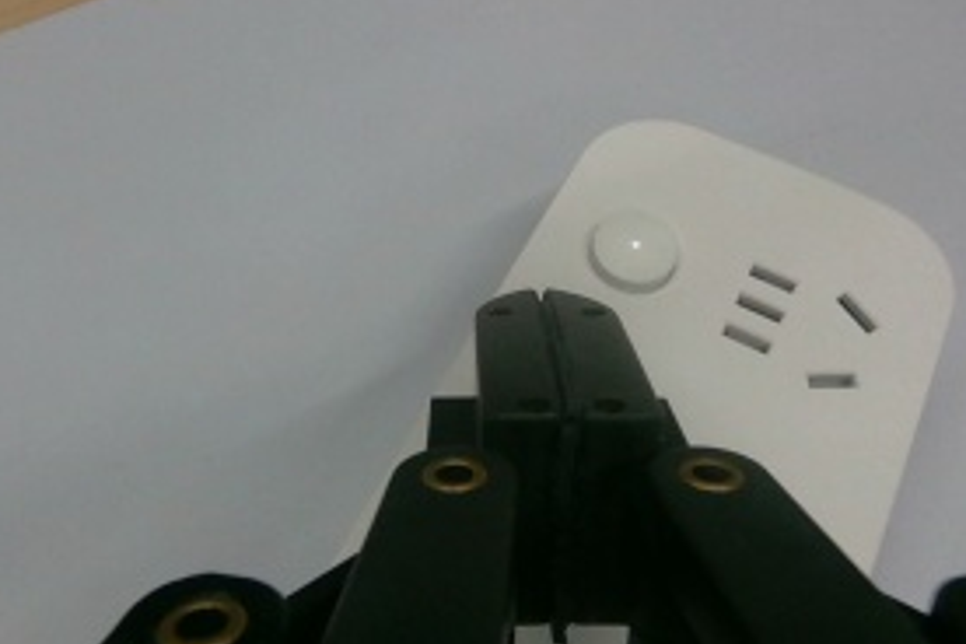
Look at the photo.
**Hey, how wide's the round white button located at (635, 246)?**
around 1.4 cm

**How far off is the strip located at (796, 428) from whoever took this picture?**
around 11.6 cm

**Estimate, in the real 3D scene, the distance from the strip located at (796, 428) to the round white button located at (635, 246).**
around 3.9 cm

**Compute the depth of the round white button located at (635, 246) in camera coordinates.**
around 12.7 cm

